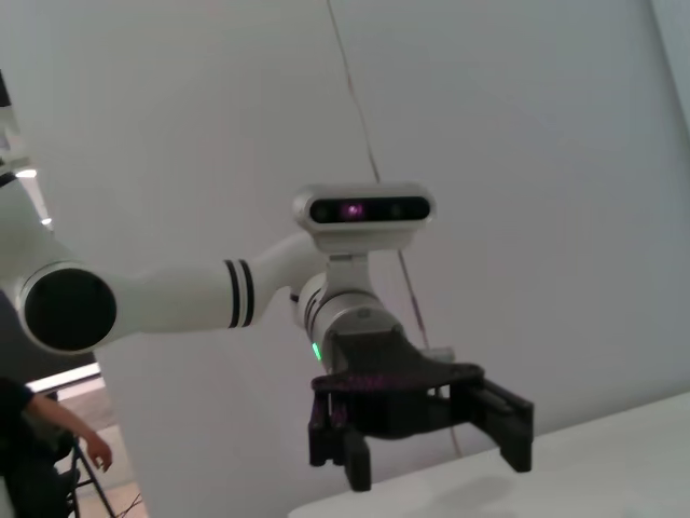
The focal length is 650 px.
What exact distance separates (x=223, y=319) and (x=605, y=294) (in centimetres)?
51.7

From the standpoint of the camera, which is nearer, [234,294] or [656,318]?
[234,294]

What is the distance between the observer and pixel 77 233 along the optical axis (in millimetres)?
780

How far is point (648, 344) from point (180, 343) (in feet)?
1.937

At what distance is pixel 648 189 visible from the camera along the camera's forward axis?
0.835m

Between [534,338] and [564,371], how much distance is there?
5.8 cm

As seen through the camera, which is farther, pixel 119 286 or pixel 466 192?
pixel 466 192

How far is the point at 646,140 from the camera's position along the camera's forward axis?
830 millimetres

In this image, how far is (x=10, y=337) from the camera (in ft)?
7.428

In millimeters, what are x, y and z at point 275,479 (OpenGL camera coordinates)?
(-96, -272, -815)

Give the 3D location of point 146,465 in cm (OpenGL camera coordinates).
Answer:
(-24.8, -24.7, -79.2)

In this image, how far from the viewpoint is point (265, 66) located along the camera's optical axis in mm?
791

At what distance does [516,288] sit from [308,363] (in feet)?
0.914

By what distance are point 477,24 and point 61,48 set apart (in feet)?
1.624

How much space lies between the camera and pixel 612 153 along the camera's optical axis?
0.829 meters

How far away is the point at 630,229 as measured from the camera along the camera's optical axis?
83.6cm

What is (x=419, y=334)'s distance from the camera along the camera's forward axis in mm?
820

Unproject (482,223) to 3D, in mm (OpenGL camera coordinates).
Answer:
(163, 46, -820)

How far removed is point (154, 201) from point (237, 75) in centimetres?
18.2

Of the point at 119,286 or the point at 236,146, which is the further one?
the point at 236,146

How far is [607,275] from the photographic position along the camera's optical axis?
0.837 m
